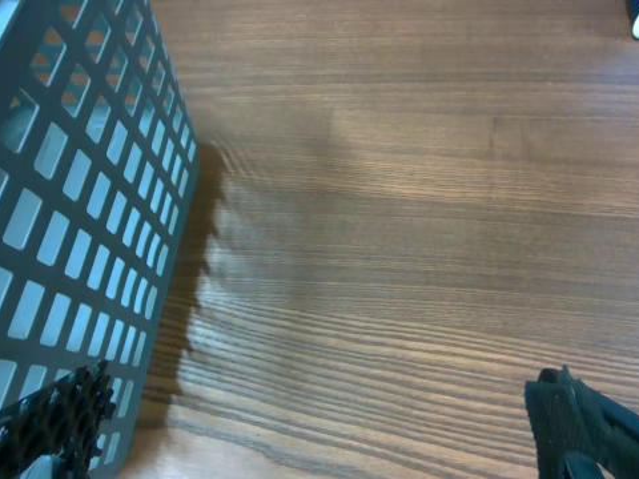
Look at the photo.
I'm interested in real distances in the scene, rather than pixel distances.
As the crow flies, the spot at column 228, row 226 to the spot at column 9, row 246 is 242 mm.
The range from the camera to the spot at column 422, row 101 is 456 mm.
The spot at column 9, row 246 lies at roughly 183 mm from the camera.
